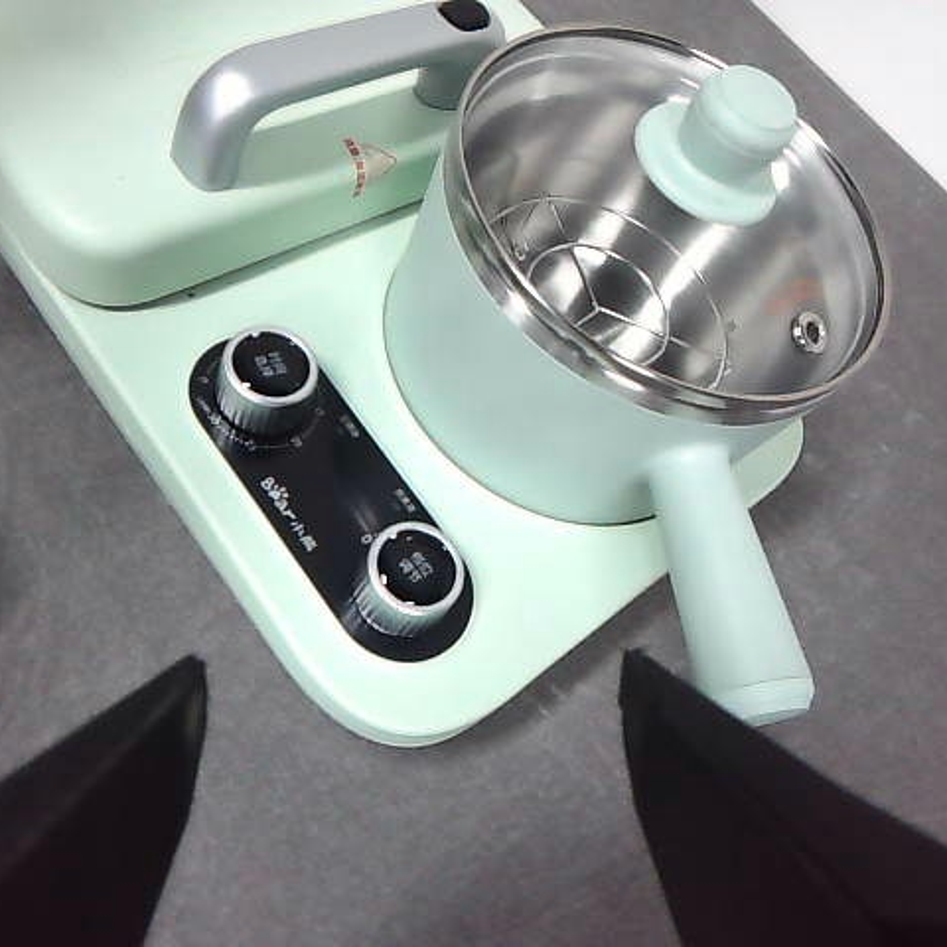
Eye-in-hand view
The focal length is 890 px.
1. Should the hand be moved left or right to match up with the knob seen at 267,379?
left
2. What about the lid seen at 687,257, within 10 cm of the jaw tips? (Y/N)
N
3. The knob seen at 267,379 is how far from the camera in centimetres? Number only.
30.1
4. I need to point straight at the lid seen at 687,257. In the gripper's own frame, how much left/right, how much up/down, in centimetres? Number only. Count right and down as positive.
(10.2, -2.6)
